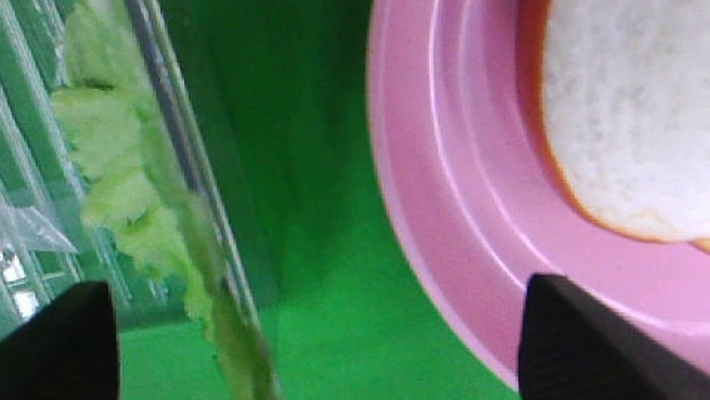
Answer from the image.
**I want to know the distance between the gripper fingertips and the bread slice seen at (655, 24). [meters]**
0.089 m

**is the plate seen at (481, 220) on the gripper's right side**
Yes

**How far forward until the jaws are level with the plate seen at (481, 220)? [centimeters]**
5.6 cm

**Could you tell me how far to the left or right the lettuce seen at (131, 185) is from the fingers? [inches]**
Left by 1.8 in

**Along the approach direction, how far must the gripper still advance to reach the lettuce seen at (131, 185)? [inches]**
2.7 in

